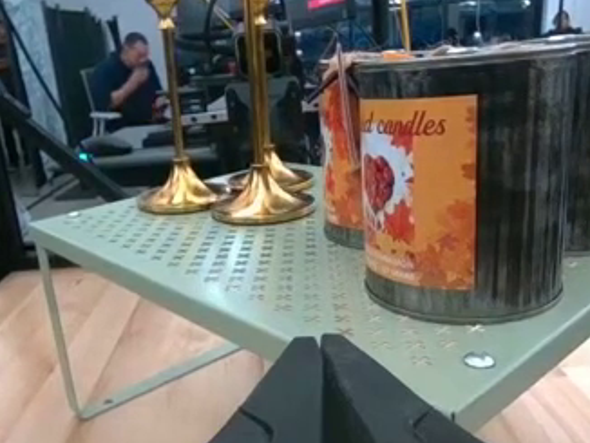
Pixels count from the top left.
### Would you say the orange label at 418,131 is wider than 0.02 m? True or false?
true

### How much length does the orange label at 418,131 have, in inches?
2.3 in

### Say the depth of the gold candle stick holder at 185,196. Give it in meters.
0.391 m

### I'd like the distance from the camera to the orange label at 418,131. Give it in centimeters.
17.1 cm

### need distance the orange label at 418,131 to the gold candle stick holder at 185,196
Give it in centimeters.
24.2 cm

